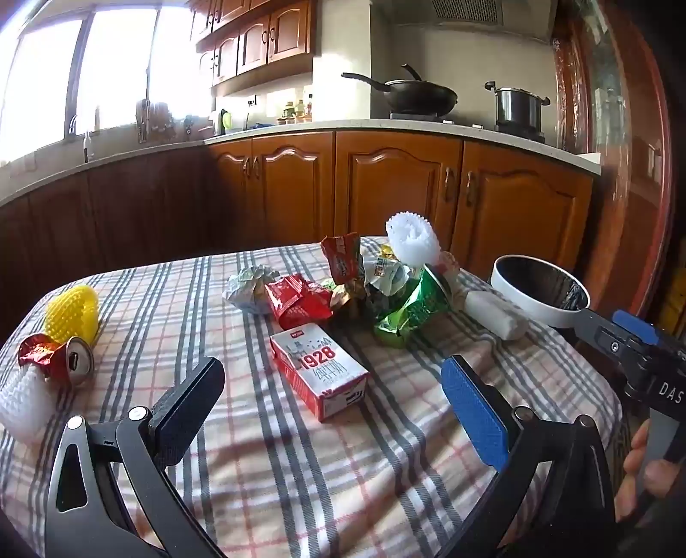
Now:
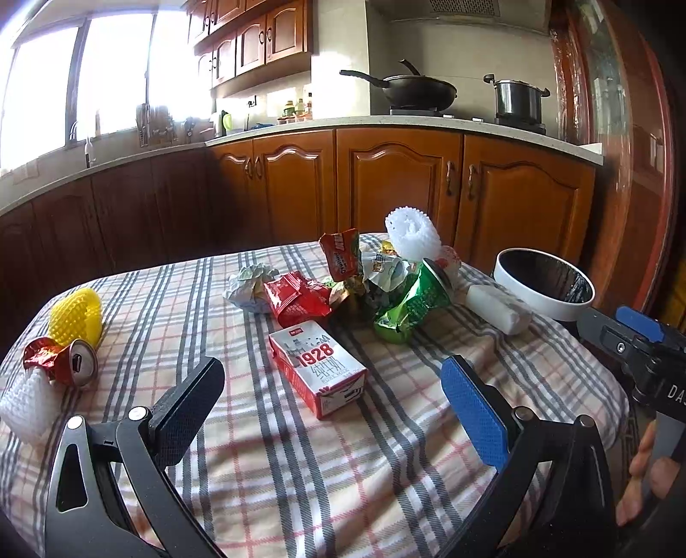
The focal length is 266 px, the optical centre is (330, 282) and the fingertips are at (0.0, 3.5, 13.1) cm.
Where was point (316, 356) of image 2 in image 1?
[318, 359]
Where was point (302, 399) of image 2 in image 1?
[303, 402]
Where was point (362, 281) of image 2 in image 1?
[362, 285]
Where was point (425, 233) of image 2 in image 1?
[426, 239]
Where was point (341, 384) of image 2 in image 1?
[344, 387]
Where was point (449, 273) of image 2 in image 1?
[448, 278]
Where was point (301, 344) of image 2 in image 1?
[302, 346]
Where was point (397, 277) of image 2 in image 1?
[398, 282]
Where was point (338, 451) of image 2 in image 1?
[340, 454]
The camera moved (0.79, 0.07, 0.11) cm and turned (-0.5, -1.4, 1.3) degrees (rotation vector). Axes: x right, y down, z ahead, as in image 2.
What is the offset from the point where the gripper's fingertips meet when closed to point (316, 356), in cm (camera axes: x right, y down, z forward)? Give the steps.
Same point in image 1: (318, 359)
Lens distortion: small
Corrected for the turn = (318, 359) rotated by (0.5, 1.4, -1.3) degrees = (326, 357)
Disparity in x = 326 - 316 = 10 px
Pixels from centre = 326 - 330 = -4 px
Depth = (focal length * move right - pixels from centre * move ahead) / disparity = (266 * 0.79 - (-4) * 0.11) / 10 = (210.14 - (-0.44)) / 10 = 210.58 / 10 = 21.1 cm
Right of the camera ≈ -1.1 cm
Down from the camera ≈ 6.1 cm
From the fingertips = (right, down, depth) - fingertips = (-1.1, 6.1, 21.1) - (0.0, 3.5, 13.1) = (-1.1, 2.6, 8.0) cm
Between the fingers? no
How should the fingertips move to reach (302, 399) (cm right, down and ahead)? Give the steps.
Same point in image 1: (303, 402)
Lens distortion: small
Corrected for the turn = (303, 402) rotated by (0.5, 1.4, -1.3) degrees = (312, 399)
Disparity in x = 312 - 302 = 10 px
Pixels from centre = 312 - 330 = -18 px
Depth = (focal length * move right - pixels from centre * move ahead) / disparity = (266 * 0.79 - (-18) * 0.11) / 10 = (210.14 - (-1.98)) / 10 = 212.12 / 10 = 21.2 cm
Right of the camera ≈ -2.4 cm
Down from the camera ≈ 10.1 cm
From the fingertips = (right, down, depth) - fingertips = (-2.4, 10.1, 21.2) - (0.0, 3.5, 13.1) = (-2.4, 6.6, 8.1) cm
Between the fingers? no
